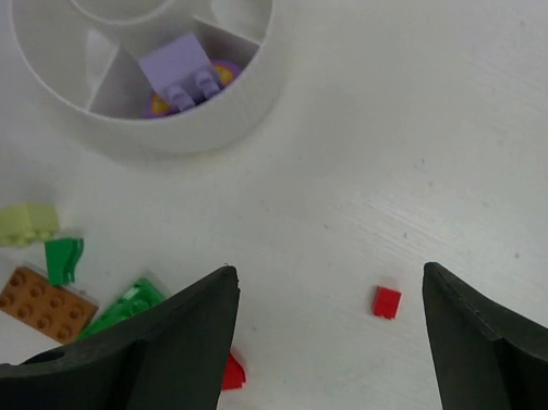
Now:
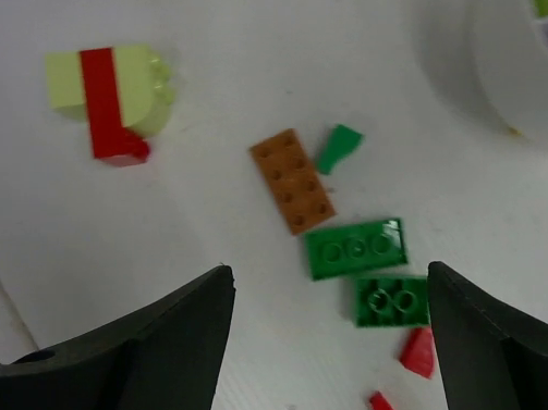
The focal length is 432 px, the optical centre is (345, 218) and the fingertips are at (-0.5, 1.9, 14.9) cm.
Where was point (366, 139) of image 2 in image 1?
[86, 234]
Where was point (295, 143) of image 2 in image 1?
[28, 276]
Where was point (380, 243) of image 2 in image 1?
[134, 311]
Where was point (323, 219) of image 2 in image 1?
[88, 317]
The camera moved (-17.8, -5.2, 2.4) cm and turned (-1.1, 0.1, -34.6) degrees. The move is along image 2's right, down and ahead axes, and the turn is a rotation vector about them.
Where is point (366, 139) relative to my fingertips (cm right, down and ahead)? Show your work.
Match in image 1: (86, 234)
Lens distortion: small
Corrected for the turn = (86, 234) rotated by (1.1, -0.1, 34.6) degrees = (124, 76)
Shift in x = 124 − 366 = -242 px
Pixels from centre = 124 − 345 = -221 px
Depth = (focal length × move right − pixels from centre × move ahead) / shift = (432 × (-17.8) − (-221) × 2.4) / (-242) = (-7689.6 − (-530.4)) / (-242) = -7159.2 / (-242) = 29.6 cm
Right of the camera = (x − centre x) × depth / focal length = (366 − 345) × 29.6 / 432 = 1.4 cm
Down from the camera = (y − centre y) × depth / focal length = (139 − 218) × 29.6 / 432 = -5.4 cm
From the fingertips = (right, down, depth) − fingertips = (1.4, -5.4, 29.6) − (-0.5, 1.9, 14.9) = (1.9, -7.3, 14.7) cm
Would the fingertips close on that exact spot? no
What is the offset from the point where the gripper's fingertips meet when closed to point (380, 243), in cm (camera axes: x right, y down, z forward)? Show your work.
Match in image 1: (134, 311)
Lens distortion: small
Corrected for the turn = (134, 311) rotated by (1.1, -0.1, 34.6) degrees = (120, 167)
Shift in x = 120 − 380 = -260 px
Pixels from centre = 120 − 345 = -225 px
Depth = (focal length × move right − pixels from centre × move ahead) / shift = (432 × (-17.8) − (-225) × 2.4) / (-260) = (-7689.6 − (-540)) / (-260) = -7149.6 / (-260) = 27.5 cm
Right of the camera = (x − centre x) × depth / focal length = (380 − 345) × 27.5 / 432 = 2.2 cm
Down from the camera = (y − centre y) × depth / focal length = (243 − 218) × 27.5 / 432 = 1.6 cm
From the fingertips = (right, down, depth) − fingertips = (2.2, 1.6, 27.5) − (-0.5, 1.9, 14.9) = (2.7, -0.3, 12.6) cm
Would the fingertips close on that exact spot? no
